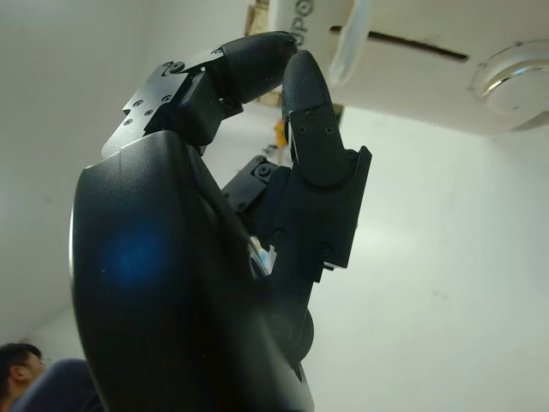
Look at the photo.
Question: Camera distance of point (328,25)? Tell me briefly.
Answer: Roughly 113 mm.

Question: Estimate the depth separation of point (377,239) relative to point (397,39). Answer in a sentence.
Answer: It's 201 mm deeper.

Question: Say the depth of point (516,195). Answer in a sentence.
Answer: It's roughly 150 mm from the lens.

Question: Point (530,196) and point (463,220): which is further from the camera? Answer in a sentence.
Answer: I think point (463,220).

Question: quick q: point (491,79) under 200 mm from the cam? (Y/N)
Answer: Y.

